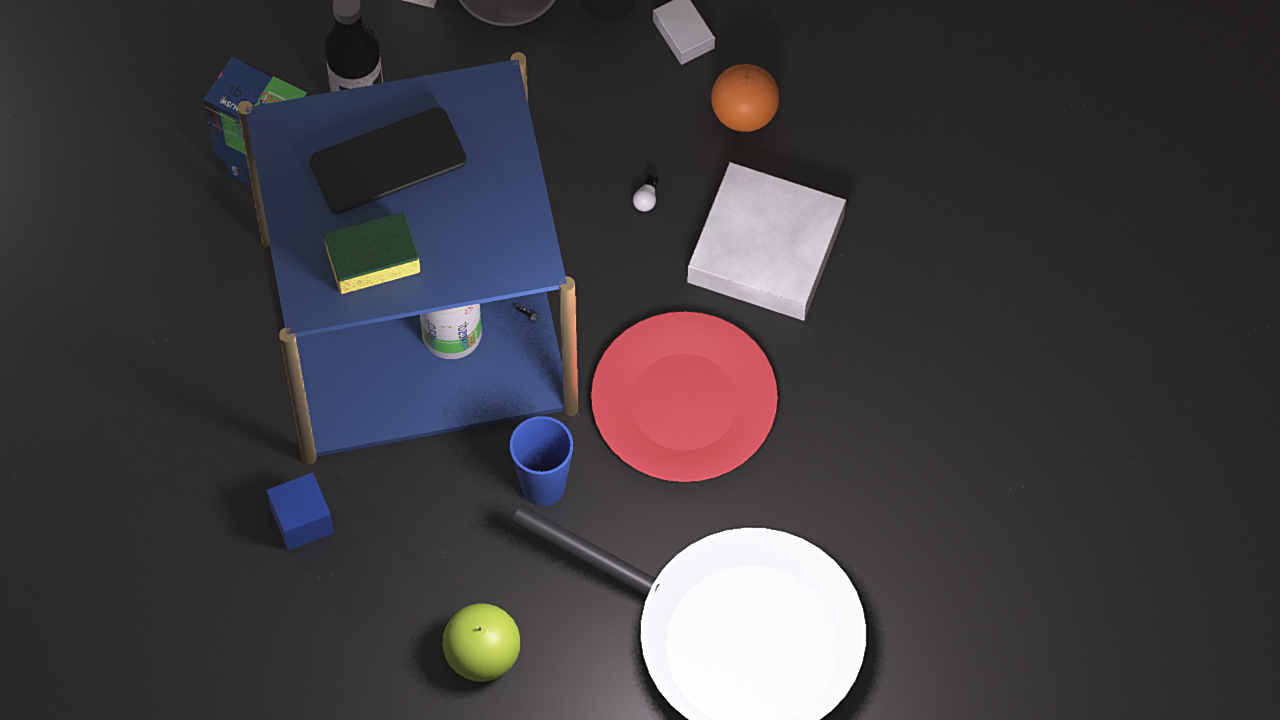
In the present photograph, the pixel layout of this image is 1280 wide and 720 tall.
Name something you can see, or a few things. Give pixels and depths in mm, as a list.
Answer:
- pan [739,622]: 4430 mm
- box [766,241]: 4576 mm

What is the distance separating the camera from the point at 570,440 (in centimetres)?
439.9

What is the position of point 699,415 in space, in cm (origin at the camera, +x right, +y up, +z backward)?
(6.6, -6.1, -453.1)

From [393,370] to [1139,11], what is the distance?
3.171ft

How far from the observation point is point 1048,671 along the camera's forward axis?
441.2cm

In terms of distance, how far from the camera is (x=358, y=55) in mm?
4544

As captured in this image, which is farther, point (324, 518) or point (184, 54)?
point (184, 54)

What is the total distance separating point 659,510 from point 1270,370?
69.9 centimetres

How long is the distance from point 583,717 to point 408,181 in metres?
0.60

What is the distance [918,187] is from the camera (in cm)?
465.2

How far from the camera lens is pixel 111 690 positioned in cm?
440.0

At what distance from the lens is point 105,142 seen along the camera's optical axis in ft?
15.33

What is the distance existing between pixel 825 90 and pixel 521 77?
0.49 m

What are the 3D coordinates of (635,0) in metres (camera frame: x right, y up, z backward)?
(-0.005, 0.414, -4.731)

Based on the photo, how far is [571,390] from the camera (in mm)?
4471

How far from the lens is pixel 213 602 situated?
444.2 cm

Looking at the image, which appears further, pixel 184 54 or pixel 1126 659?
pixel 184 54
